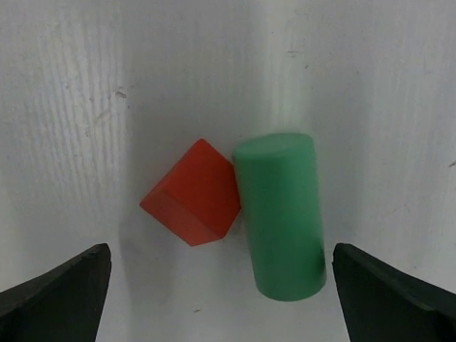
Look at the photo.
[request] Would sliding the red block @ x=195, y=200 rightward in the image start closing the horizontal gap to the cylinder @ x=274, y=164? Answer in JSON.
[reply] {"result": "yes"}
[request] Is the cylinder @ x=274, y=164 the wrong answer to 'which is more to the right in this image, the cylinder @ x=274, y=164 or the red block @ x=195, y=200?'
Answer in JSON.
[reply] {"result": "no"}
